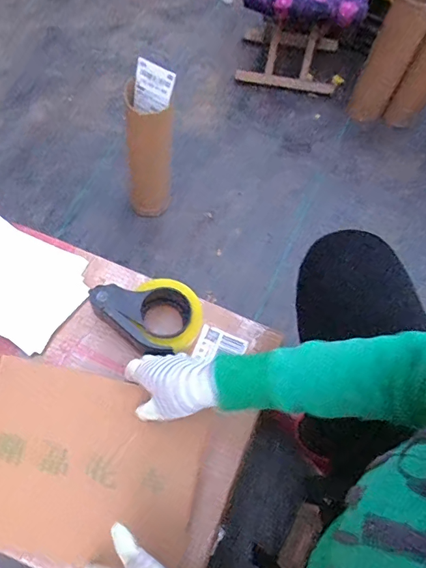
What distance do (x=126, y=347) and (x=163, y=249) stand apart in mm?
394

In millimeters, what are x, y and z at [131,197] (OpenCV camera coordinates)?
(-196, -199, 1024)

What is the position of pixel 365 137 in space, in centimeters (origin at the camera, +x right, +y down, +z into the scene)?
(41.6, -39.6, 128.9)

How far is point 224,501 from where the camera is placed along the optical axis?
0.567 meters

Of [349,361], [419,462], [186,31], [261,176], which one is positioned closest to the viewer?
[419,462]

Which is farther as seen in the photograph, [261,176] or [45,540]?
[261,176]

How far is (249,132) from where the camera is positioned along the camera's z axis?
1198 millimetres

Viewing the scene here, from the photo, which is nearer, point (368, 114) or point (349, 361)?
point (349, 361)

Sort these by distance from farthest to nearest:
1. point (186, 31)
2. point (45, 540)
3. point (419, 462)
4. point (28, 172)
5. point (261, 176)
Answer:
point (186, 31)
point (261, 176)
point (28, 172)
point (45, 540)
point (419, 462)

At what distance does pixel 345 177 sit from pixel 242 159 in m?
0.283

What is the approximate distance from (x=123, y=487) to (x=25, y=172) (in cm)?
81.2

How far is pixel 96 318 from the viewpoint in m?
0.658

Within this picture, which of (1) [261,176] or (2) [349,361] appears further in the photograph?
(1) [261,176]

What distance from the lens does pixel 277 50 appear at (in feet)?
3.935

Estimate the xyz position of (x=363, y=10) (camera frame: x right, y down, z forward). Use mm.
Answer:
(335, -615, 1096)

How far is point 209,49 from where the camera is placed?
1334 millimetres

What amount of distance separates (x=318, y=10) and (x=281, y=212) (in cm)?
46.7

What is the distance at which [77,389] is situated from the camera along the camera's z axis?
0.535 meters

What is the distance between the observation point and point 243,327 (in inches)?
27.28

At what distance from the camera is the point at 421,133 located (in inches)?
49.48

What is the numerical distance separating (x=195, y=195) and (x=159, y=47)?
1.646ft

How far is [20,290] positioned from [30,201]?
420 mm

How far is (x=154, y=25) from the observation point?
1310 mm
